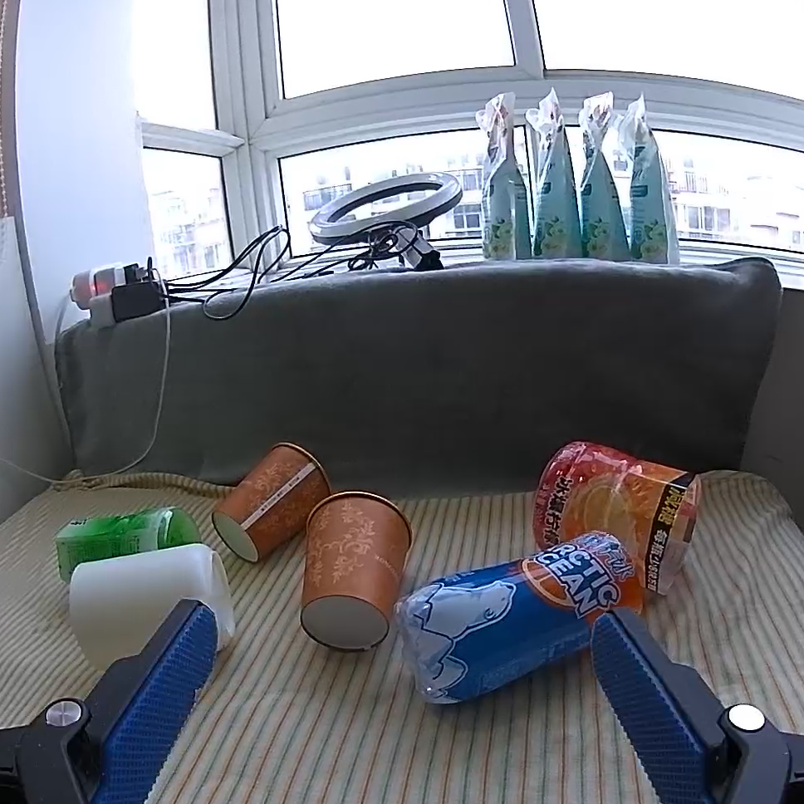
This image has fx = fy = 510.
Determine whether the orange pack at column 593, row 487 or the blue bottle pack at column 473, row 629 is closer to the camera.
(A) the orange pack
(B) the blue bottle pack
(B) the blue bottle pack
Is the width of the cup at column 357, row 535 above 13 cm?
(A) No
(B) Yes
(A) No
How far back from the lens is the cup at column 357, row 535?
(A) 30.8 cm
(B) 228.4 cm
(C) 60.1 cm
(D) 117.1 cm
(A) 30.8 cm
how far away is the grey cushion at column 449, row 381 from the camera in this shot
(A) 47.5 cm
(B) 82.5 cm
(A) 47.5 cm
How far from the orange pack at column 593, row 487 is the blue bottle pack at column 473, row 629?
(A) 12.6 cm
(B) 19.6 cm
(A) 12.6 cm
